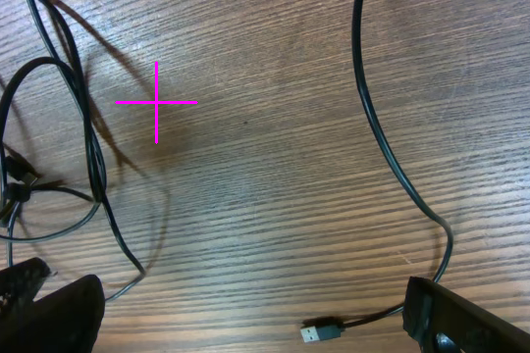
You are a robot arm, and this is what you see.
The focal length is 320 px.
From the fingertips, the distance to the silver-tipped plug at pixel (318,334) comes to 18.6 cm.
